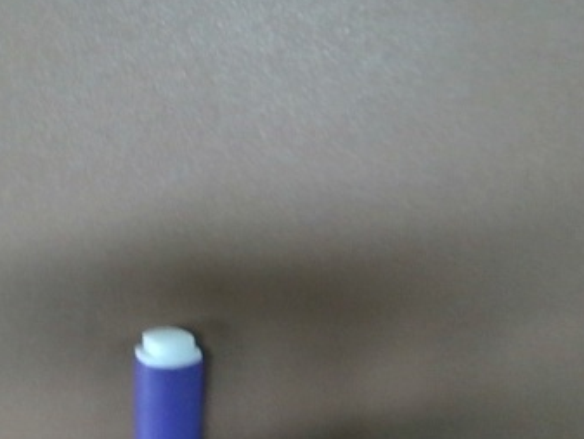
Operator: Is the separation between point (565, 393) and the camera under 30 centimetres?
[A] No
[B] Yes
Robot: B
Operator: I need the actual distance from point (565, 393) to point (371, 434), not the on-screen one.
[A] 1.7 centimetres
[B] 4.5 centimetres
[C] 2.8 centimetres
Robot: B
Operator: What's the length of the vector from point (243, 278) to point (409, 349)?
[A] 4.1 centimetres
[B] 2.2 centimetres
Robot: A
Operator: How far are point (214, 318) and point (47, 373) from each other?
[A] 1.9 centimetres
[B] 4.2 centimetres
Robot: B
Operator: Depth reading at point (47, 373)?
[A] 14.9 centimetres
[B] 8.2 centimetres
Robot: A
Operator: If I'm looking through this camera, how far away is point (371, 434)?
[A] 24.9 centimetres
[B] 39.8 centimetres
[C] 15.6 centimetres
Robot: C
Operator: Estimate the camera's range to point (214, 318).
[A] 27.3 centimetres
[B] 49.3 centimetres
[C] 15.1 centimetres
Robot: C
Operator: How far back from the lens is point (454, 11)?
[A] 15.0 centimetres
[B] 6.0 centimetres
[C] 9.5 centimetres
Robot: A
